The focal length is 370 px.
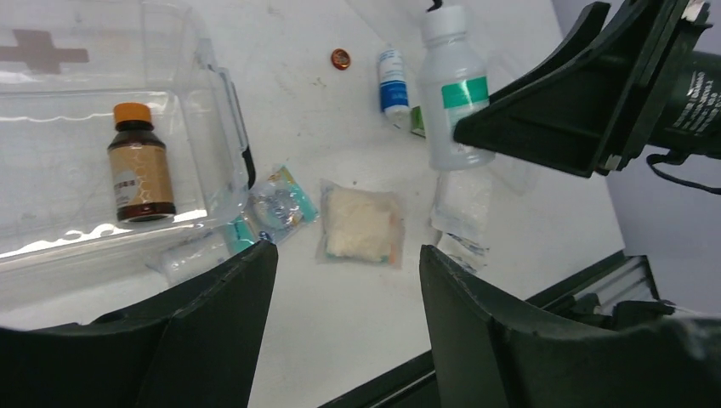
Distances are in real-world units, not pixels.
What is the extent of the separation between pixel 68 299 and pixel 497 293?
13.42 inches

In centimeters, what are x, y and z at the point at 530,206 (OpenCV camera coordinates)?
(28.3, -0.3, 60.1)

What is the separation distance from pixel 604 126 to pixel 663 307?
1.354 feet

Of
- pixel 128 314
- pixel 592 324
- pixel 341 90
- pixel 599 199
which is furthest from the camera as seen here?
pixel 599 199

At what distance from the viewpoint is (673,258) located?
69.9 centimetres

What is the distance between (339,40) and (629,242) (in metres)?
0.713

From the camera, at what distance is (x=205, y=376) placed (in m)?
0.085

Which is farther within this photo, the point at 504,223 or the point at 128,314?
the point at 504,223

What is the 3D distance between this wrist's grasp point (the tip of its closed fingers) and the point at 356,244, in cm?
25.7

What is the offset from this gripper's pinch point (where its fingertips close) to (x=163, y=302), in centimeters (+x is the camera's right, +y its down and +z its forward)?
(-4.0, 0.5, -6.5)

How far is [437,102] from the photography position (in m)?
0.232

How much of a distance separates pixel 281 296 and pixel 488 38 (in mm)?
544

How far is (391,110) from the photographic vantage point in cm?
46.6

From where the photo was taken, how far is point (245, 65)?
15.85 inches

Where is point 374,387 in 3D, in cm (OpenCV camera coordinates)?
(1.8, 20.1, 41.3)

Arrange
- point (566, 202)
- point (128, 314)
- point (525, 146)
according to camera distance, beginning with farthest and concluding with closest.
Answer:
point (566, 202) > point (525, 146) > point (128, 314)

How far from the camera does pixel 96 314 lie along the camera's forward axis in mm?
301

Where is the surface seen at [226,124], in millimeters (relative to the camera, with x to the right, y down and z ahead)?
(-102, -65, 284)

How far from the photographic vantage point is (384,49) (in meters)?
0.505

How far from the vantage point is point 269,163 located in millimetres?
397

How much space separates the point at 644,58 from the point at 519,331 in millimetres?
193

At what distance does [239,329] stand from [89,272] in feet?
0.898

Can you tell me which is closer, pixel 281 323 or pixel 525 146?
pixel 525 146

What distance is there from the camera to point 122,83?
1.115 feet

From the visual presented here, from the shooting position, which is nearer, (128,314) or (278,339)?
(128,314)

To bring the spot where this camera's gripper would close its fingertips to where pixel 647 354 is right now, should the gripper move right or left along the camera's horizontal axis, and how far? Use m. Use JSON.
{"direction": "right", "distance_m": 0.034}

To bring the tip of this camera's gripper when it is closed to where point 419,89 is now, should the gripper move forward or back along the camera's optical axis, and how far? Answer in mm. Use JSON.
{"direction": "forward", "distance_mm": 92}
